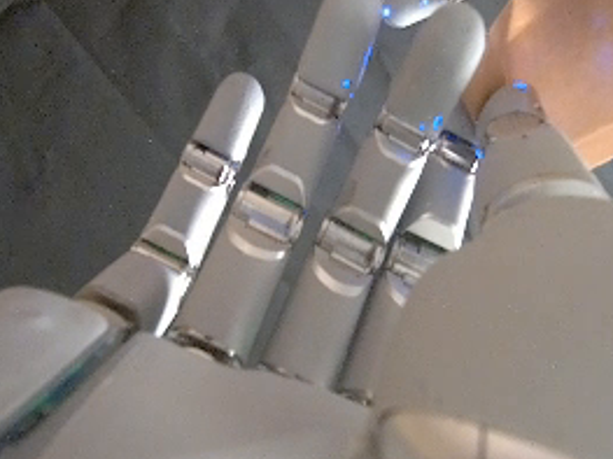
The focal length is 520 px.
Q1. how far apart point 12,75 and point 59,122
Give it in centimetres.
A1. approx. 6.5 cm

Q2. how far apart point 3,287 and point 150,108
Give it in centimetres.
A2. approx. 30.2 cm

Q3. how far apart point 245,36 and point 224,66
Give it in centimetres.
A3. approx. 4.3 cm

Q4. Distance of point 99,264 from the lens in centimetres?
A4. approx. 71.9 cm

